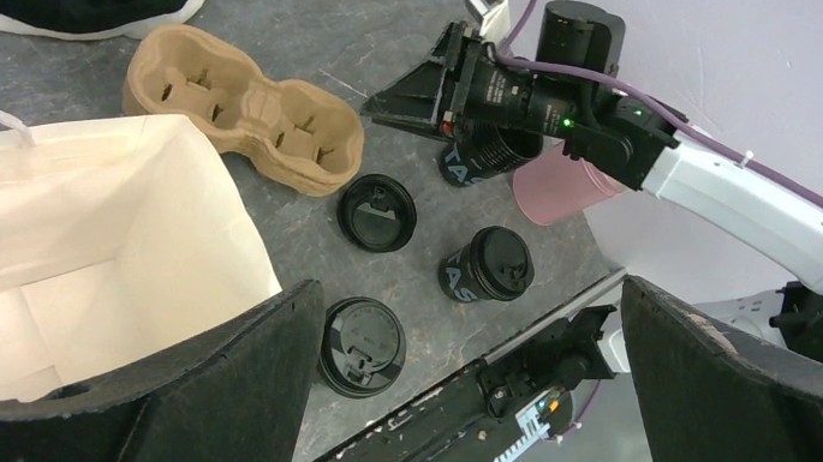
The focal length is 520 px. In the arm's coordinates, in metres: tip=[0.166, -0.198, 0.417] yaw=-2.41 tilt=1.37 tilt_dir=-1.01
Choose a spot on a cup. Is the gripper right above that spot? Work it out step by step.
Cup: pixel (488, 271)
Spot straight below the gripper: (172, 404)
Error right in the image ≈ 0.270 m
Error up in the image ≈ 0.149 m
Image right, in the arm's axes = (cos(yaw), sin(yaw)) = (cos(-2.41), sin(-2.41)) = (-0.744, -0.668)
Image up, in the arm's axes = (-sin(yaw), cos(yaw)) = (0.668, -0.744)
Move = error right × image right + error up × image up = 0.270 × (-0.744, -0.668) + 0.149 × (0.668, -0.744) = (-0.101, -0.291) m
New position = tip + move = (0.166, -0.198) + (-0.101, -0.291) = (0.065, -0.489) m
Distance to move = √((-0.101)² + (-0.291)²) = 0.308 m
Lined up (within 0.02 m)? 0.308 ≥ 0.02, so no
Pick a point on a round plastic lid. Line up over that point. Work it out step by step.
Round plastic lid: pixel (361, 366)
Spot straight below the gripper: (172, 404)
Error right in the image ≈ 0.124 m
Error up in the image ≈ 0.031 m
Image right, in the arm's axes = (cos(yaw), sin(yaw)) = (cos(-2.41), sin(-2.41)) = (-0.744, -0.668)
Image up, in the arm's axes = (-sin(yaw), cos(yaw)) = (0.668, -0.744)
Move = error right × image right + error up × image up = 0.124 × (-0.744, -0.668) + 0.031 × (0.668, -0.744) = (-0.072, -0.106) m
New position = tip + move = (0.166, -0.198) + (-0.072, -0.106) = (0.094, -0.304) m
Distance to move = √((-0.072)² + (-0.106)²) = 0.128 m
Lined up already (within 0.02 m)? 0.128 ≥ 0.02, so no
